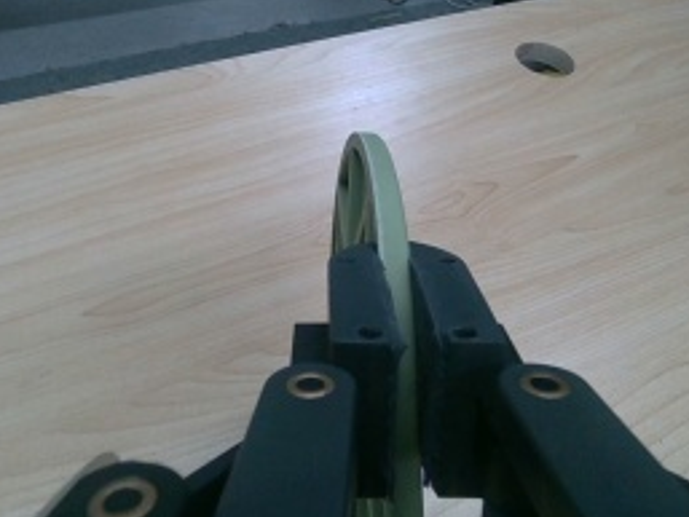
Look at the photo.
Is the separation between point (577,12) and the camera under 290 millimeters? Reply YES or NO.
NO.
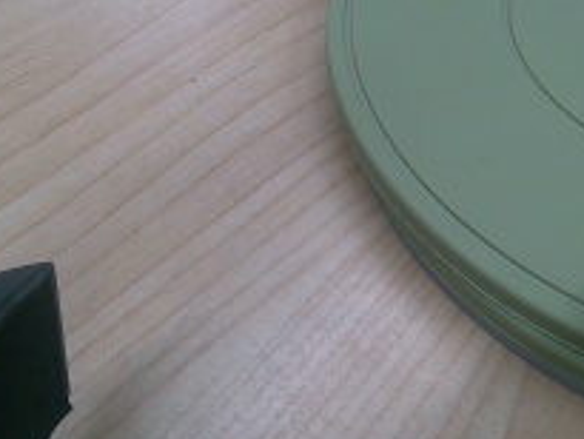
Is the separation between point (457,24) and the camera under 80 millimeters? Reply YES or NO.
NO.
